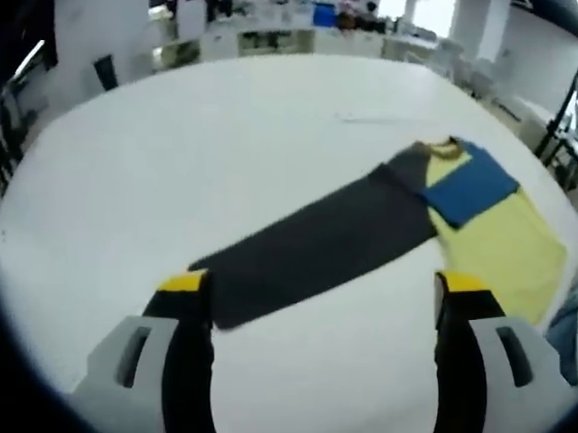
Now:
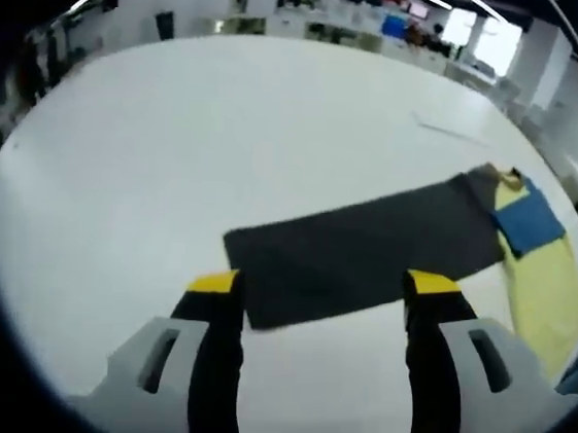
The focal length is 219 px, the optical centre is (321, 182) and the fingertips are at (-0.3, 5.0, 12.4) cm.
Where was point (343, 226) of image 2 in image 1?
[279, 240]
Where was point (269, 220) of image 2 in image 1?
[223, 245]
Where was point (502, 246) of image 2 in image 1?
[434, 222]
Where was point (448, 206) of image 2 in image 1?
[372, 198]
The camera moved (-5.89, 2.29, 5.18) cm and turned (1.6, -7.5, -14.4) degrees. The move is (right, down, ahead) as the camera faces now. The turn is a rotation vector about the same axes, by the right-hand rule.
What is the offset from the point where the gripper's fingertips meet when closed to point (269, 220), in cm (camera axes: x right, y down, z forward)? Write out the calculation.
In image 1: (223, 245)
Lens distortion: too large to triangulate
Depth: about 19.2 cm
Right of the camera: about -4.7 cm
Down from the camera: about 3.5 cm
From the fingertips = (right, down, depth) - fingertips = (-4.7, 3.5, 19.2) - (-0.3, 5.0, 12.4) = (-4.4, -1.5, 6.8) cm
Between the fingers? no
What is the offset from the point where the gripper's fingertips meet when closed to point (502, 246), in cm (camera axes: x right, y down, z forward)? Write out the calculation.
In image 1: (434, 222)
Lens distortion: too large to triangulate
Depth: about 21.1 cm
Right of the camera: about 24.4 cm
Down from the camera: about 8.7 cm
From the fingertips = (right, down, depth) - fingertips = (24.4, 8.7, 21.1) - (-0.3, 5.0, 12.4) = (24.7, 3.7, 8.7) cm
Between the fingers? no
